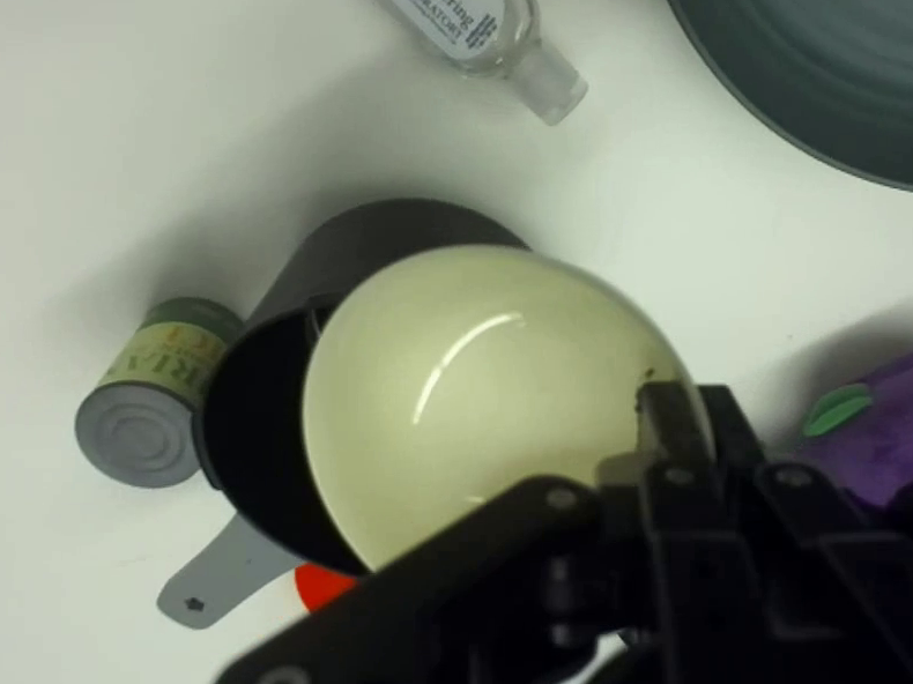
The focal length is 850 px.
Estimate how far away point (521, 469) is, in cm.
17.0
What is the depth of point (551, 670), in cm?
12.0
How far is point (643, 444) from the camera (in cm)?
15.6
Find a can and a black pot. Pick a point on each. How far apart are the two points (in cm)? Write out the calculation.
Can: at (140, 406), depth ≈ 27.5 cm
Black pot: at (249, 425), depth ≈ 27.5 cm
Gap across the image ≈ 3.6 cm
Depth gap = 27.5 - 27.5 = 0.0 cm
Straight-line distance = √(gap across the image² + depth gap²) = √(3.6² + 0.0²) = 3.6 cm
